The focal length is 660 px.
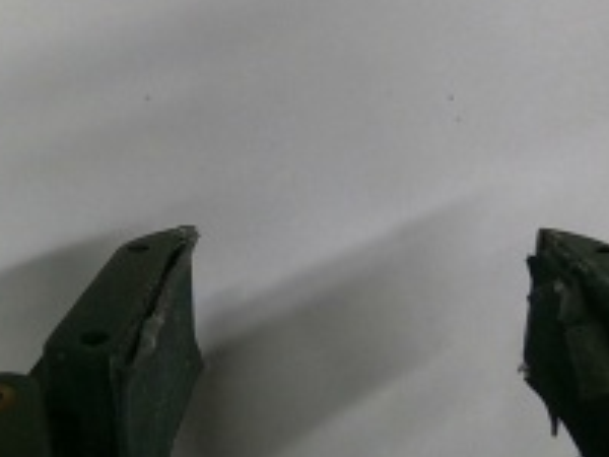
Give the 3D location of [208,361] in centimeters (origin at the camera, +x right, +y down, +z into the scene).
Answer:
(-1.7, 2.4, 11.8)

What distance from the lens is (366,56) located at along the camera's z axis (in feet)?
0.473

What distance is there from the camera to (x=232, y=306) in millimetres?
122

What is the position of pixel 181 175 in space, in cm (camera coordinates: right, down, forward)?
(-2.3, -1.0, 12.6)

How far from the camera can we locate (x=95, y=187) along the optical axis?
12.1cm

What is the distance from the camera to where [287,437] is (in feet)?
0.389

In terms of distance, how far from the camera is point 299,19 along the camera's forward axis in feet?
0.466

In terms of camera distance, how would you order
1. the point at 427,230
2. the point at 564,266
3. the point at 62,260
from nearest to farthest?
the point at 564,266 < the point at 62,260 < the point at 427,230

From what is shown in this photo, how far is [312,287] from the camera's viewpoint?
12.7 centimetres

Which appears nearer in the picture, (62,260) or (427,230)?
(62,260)

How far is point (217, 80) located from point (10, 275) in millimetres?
54

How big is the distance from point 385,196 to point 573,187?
0.153ft

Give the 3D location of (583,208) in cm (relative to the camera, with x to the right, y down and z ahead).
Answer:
(6.3, -0.4, 14.9)

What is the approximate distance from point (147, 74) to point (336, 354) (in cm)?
6.5

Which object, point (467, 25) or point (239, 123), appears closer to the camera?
point (239, 123)

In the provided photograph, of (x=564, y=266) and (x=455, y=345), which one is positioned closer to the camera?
(x=564, y=266)

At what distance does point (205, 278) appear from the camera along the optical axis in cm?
12.2

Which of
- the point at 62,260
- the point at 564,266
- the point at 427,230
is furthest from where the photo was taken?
the point at 427,230

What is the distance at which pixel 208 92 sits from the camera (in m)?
0.132

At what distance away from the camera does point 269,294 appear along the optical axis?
0.125 metres

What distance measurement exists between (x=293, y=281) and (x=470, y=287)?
1.48 inches

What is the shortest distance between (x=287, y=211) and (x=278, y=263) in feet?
0.035
